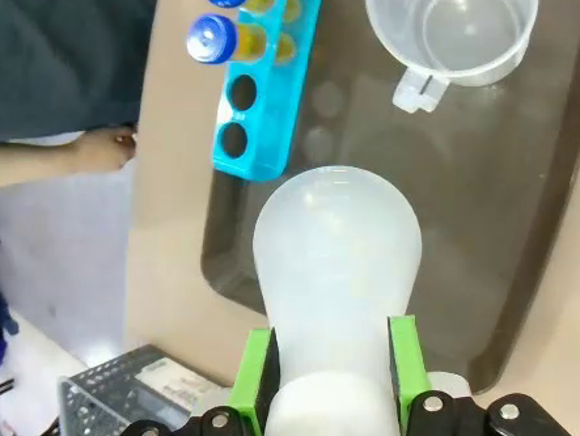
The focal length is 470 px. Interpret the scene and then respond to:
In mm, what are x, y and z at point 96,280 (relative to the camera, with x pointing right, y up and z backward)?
(-872, -282, -2008)

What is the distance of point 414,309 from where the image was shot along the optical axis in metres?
0.387

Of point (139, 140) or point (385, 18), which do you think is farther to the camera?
point (139, 140)

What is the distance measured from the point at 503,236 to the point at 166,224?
337mm

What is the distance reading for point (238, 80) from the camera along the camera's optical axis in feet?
1.178

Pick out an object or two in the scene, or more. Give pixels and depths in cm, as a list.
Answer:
- translucent white conical flask (338, 274): 16.6 cm

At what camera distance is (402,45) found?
0.889 feet

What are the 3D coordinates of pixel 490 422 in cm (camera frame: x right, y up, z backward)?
(4.5, -4.6, -9.4)

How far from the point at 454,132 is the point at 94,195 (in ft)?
6.001

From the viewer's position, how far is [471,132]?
339 millimetres

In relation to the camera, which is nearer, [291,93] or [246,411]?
[246,411]

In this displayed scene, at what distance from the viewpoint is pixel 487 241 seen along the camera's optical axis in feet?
1.145

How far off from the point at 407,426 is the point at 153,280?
46.7 cm

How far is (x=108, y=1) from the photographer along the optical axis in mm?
477

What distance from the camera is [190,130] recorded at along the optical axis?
463 mm

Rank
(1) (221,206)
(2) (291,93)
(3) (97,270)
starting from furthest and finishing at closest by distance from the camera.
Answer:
1. (3) (97,270)
2. (1) (221,206)
3. (2) (291,93)

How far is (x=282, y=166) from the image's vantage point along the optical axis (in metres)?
0.403

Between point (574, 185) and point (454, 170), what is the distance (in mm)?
95
